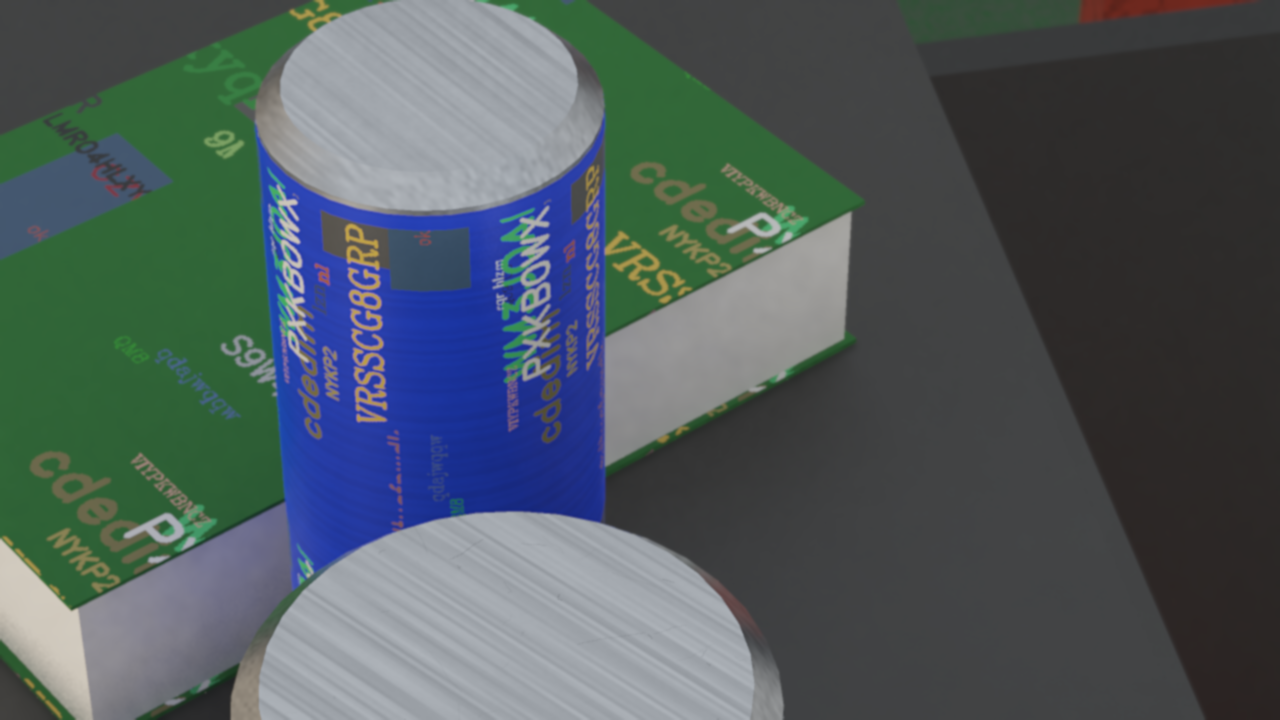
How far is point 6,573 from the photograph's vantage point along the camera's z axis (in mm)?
605

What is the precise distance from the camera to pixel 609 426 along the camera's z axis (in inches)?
25.69

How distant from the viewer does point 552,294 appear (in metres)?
0.53

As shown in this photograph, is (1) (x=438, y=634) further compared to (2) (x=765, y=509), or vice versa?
(2) (x=765, y=509)

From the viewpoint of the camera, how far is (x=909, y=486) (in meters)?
0.66

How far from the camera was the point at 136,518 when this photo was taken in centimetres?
59.6

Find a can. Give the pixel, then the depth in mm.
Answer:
(433, 272), 516 mm

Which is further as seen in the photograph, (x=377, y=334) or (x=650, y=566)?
(x=377, y=334)

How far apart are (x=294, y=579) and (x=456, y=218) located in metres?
0.10

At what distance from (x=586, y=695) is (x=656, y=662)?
11 millimetres

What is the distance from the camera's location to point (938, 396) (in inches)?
26.62

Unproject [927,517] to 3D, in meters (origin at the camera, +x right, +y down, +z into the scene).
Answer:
(0.054, 0.029, 0.650)

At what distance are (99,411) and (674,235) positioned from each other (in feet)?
0.38

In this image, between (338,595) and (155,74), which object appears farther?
(155,74)

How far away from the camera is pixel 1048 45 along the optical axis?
1.22 metres

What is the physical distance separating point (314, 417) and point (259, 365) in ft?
0.28

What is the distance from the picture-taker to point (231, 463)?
1.991ft

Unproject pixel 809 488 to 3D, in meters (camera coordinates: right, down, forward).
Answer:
(0.032, 0.024, 0.656)
